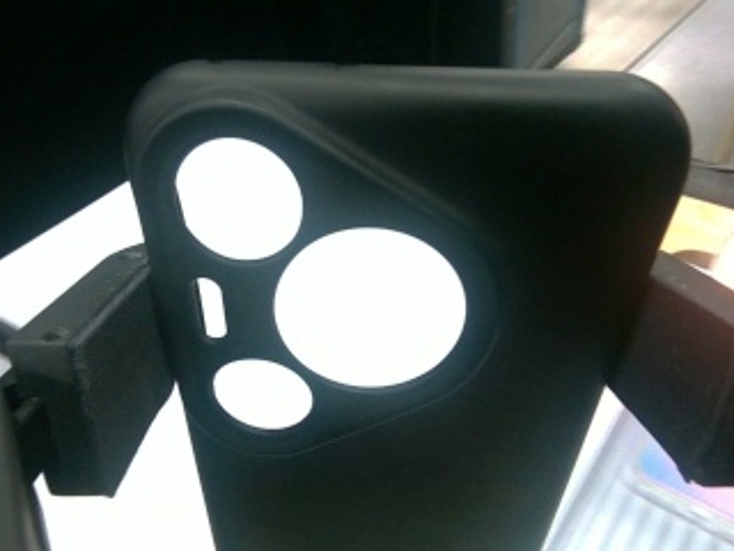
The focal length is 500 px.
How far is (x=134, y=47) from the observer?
1068mm

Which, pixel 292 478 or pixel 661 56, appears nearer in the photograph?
pixel 292 478

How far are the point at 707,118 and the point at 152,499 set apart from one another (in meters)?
1.858

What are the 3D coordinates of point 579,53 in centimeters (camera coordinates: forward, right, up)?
(196.9, 82.5, 86.4)

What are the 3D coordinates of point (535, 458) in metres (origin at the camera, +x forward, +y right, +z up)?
(0.092, 0.031, -0.033)

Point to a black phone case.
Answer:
(411, 345)

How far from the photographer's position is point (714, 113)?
62.93 inches

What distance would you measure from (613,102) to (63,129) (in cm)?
118.2

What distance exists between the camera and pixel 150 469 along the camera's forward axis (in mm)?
328

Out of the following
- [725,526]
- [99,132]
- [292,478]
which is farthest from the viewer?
[99,132]

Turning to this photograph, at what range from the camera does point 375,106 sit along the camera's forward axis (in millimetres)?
68

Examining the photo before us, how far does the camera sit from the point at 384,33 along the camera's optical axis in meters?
1.438

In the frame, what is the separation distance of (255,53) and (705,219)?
4.028 ft

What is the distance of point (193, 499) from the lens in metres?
0.309

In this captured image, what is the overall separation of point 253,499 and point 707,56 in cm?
229.5

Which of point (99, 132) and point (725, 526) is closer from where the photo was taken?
point (725, 526)

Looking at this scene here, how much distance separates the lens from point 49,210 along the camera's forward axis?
3.393 feet

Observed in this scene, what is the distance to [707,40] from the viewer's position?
1.909 metres
